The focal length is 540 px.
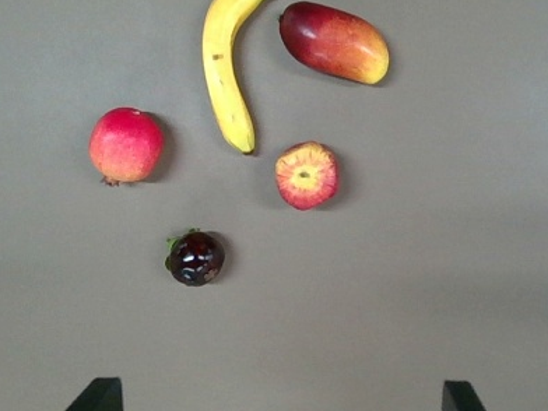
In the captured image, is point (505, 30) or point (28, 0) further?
point (28, 0)

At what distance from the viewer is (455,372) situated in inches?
24.35

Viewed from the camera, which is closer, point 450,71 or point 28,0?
point 450,71

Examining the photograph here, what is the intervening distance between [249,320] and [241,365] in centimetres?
5.7

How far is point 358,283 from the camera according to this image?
0.62 metres

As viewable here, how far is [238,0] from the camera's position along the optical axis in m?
0.57

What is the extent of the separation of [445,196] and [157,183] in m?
0.33

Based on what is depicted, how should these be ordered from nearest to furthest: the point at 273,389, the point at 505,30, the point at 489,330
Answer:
the point at 505,30
the point at 489,330
the point at 273,389

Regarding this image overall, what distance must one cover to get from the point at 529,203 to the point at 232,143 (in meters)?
0.34

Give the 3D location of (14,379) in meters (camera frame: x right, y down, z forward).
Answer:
(-0.319, 0.215, 0.691)

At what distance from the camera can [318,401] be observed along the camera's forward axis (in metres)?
0.64

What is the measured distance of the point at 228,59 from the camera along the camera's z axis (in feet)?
1.90

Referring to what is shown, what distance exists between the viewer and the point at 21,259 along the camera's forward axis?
66.9cm

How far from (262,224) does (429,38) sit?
278mm

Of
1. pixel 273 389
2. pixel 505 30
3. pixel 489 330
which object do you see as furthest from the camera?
pixel 273 389

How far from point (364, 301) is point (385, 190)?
130 mm

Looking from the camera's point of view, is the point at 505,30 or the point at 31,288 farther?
the point at 31,288

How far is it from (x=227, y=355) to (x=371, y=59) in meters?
0.38

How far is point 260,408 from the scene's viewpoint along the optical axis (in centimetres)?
65.5

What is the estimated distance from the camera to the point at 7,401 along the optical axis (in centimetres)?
69.6

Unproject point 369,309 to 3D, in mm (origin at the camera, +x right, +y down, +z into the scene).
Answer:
(111, 121, 622)

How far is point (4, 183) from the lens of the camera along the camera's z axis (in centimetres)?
66.0

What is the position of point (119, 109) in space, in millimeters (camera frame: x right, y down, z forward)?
(-163, -102, 589)
